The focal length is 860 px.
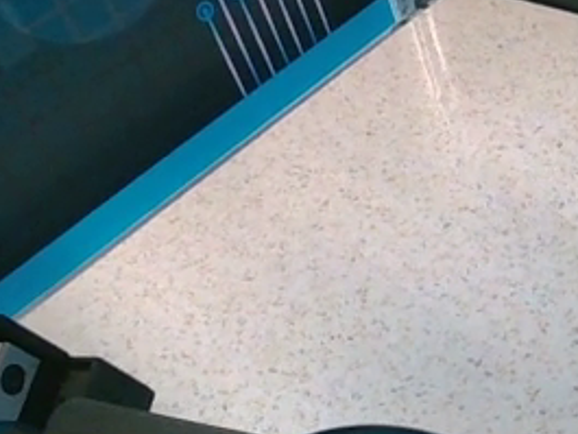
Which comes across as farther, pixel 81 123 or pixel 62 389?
pixel 81 123

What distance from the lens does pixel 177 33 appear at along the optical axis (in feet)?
2.49

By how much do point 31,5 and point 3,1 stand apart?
23mm

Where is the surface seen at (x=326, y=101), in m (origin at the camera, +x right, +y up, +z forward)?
(0.033, 0.102, 0.757)

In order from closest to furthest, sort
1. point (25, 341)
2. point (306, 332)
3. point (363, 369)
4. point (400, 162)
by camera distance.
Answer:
point (25, 341) < point (363, 369) < point (306, 332) < point (400, 162)

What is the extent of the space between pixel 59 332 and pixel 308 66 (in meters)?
0.35

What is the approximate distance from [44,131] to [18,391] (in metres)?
0.59

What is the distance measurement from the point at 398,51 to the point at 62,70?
0.30 metres

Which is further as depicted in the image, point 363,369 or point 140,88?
point 140,88

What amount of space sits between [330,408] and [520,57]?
1.164 feet

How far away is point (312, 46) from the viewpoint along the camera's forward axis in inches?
33.40

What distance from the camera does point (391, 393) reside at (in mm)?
511

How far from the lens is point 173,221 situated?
705mm

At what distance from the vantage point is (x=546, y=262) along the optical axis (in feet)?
1.78

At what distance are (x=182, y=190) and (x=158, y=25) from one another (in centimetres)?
14.6

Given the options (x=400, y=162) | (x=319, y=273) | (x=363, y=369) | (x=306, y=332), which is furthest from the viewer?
(x=400, y=162)

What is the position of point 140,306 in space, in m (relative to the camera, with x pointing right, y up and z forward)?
(-0.111, -0.067, 0.644)

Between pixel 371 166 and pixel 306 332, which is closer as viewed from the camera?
pixel 306 332

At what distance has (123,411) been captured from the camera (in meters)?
0.14

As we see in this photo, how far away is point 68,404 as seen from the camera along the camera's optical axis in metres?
0.14

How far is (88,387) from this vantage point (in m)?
0.17

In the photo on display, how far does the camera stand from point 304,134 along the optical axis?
733mm

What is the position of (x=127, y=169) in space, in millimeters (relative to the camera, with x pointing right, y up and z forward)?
(-147, 44, 778)
